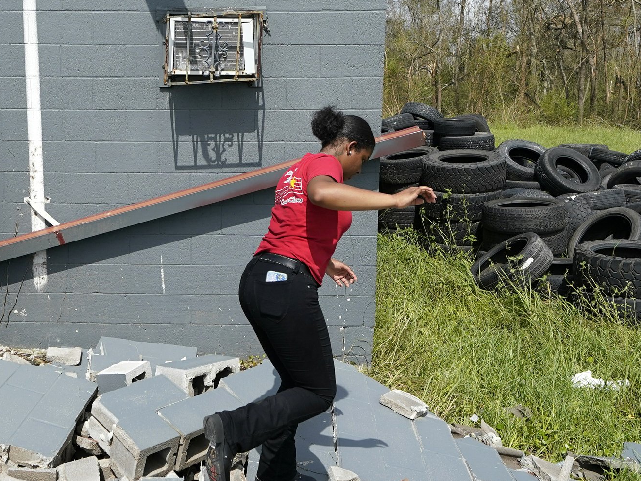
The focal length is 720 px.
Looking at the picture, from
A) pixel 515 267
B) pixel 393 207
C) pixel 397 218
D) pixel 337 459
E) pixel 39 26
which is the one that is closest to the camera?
pixel 393 207

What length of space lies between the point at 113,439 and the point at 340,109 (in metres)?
2.77

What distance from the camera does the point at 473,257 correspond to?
766 centimetres

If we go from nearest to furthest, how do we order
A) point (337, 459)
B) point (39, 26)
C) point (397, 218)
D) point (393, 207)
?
point (393, 207) → point (337, 459) → point (39, 26) → point (397, 218)

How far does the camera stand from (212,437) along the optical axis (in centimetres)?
341

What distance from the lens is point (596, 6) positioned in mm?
23576

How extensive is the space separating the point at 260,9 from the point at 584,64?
21.0 m

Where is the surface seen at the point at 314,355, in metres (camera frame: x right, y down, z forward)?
(-0.04, 0.54, 3.45)

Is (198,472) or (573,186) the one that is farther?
(573,186)

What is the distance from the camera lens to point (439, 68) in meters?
20.8

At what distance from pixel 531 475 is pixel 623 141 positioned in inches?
538

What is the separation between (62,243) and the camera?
534cm

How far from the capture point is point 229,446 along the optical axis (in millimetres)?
3413

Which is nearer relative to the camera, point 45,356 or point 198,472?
point 198,472

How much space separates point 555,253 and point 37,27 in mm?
5337

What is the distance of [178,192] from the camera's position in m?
5.32

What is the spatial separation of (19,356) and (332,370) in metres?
3.12

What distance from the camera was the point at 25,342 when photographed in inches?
220

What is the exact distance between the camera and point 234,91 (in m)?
5.21

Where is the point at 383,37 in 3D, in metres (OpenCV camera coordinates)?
(0.43, -1.44, 5.07)

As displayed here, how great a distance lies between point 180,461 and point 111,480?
1.29 ft

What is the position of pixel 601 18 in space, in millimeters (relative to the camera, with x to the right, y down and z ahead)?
(8610, -6915, 22892)
